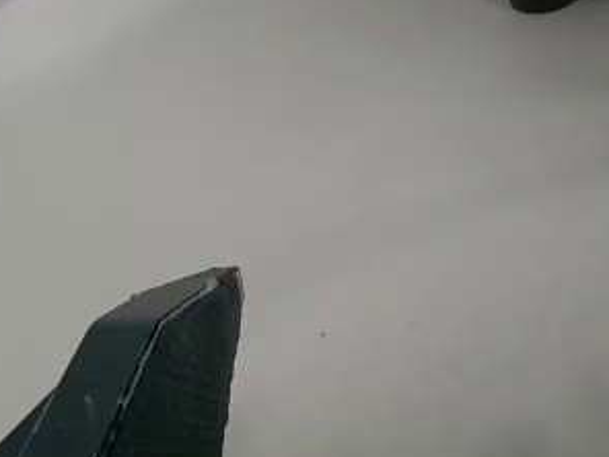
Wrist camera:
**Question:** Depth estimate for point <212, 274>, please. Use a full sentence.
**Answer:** Point <212, 274> appears at a camera distance of 3.9 inches.

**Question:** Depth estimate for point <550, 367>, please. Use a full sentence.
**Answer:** Point <550, 367> appears at a camera distance of 5.3 inches.

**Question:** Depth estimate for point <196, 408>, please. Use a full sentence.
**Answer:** Point <196, 408> appears at a camera distance of 3.4 inches.

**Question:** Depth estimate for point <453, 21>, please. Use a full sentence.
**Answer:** Point <453, 21> appears at a camera distance of 9.5 inches.

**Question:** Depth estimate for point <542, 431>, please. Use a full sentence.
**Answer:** Point <542, 431> appears at a camera distance of 5.0 inches.

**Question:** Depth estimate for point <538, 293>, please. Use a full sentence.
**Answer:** Point <538, 293> appears at a camera distance of 5.9 inches.

